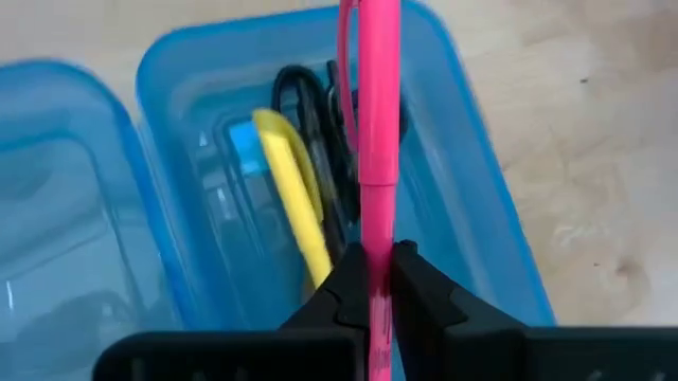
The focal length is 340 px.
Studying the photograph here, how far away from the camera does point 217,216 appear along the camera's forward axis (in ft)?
0.538

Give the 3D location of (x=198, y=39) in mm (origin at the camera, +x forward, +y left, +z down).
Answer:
(173, 73, -79)

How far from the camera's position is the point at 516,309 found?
18.5 centimetres

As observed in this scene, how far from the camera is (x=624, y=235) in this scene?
24.1cm

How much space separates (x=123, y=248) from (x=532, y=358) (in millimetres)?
166

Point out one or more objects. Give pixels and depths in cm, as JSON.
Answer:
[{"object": "yellow marker", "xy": [291, 196], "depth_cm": 15.5}, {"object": "pink pen", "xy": [378, 116], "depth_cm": 8.7}]

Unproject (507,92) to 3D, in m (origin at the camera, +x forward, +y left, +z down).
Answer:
(0.229, -0.111, -0.068)

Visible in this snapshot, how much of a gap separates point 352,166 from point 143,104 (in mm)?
102

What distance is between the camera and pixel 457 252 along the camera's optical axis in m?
0.196

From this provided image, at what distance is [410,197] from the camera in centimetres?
19.4

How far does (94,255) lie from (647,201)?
0.352 meters

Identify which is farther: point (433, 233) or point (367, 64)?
point (433, 233)

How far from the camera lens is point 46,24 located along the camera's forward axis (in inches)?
6.15

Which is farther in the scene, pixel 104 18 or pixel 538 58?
pixel 538 58

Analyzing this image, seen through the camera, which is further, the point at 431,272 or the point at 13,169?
the point at 13,169

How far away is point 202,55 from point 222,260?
0.340 feet

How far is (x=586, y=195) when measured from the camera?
0.775 feet

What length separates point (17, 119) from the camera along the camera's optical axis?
0.474ft
